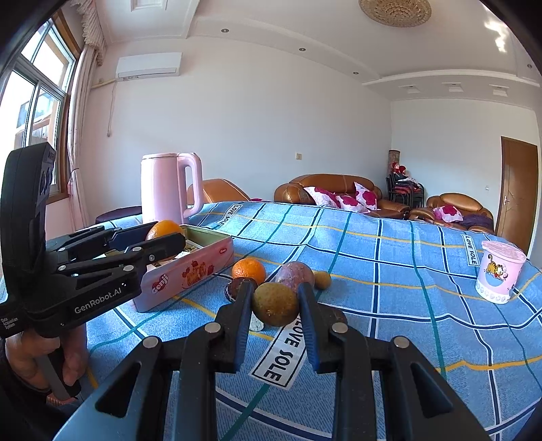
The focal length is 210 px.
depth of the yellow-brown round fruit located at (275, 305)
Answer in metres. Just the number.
0.100

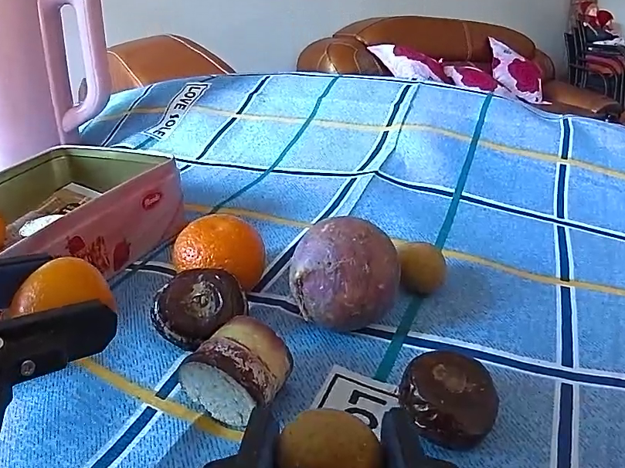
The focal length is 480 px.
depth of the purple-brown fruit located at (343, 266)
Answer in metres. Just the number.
0.190

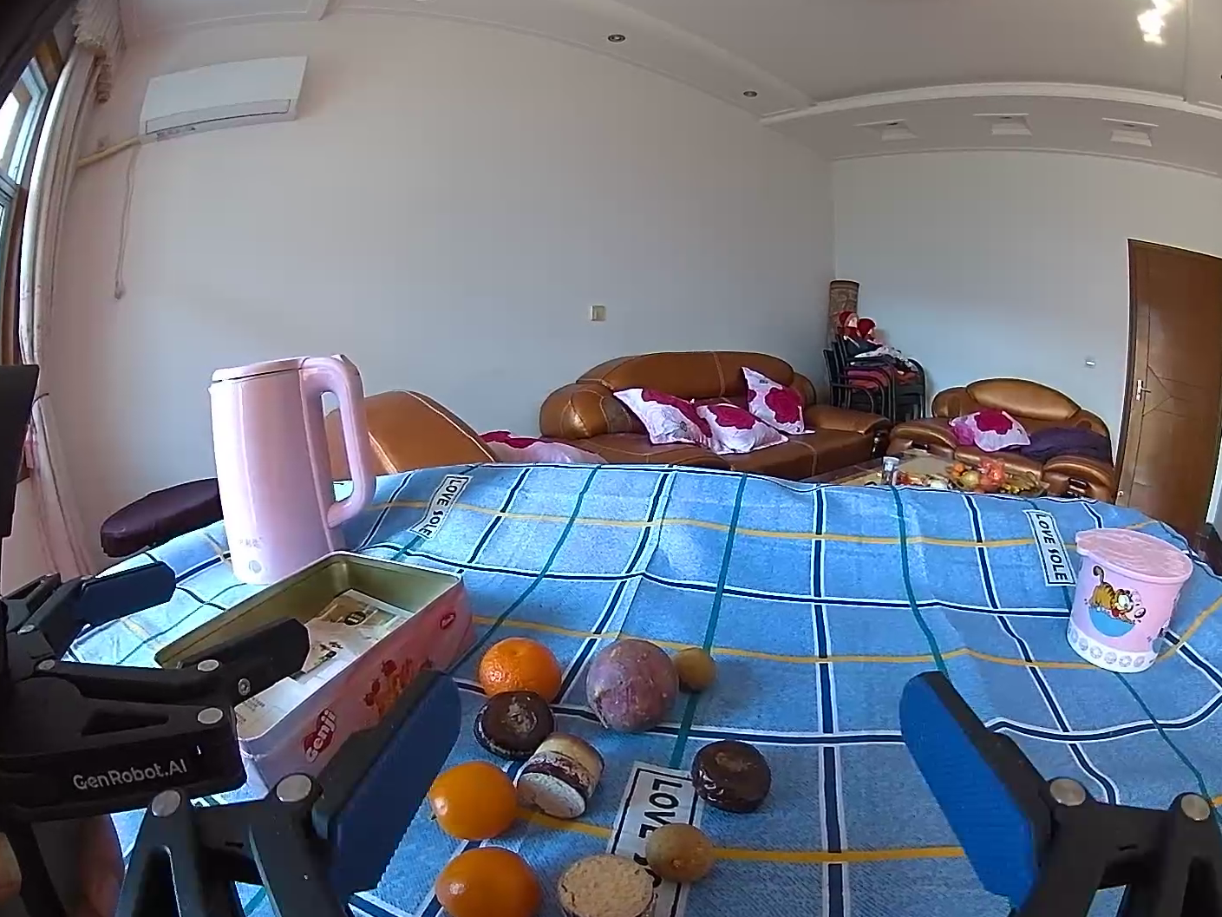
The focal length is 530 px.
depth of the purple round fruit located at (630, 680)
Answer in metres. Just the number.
0.255

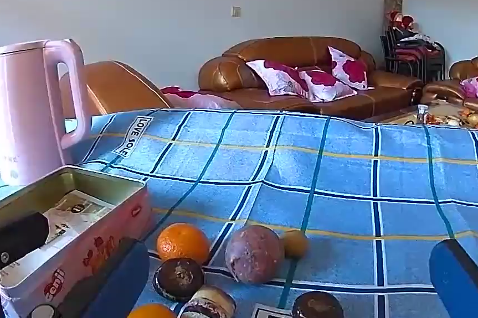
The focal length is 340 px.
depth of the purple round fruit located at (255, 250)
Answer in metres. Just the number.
0.252

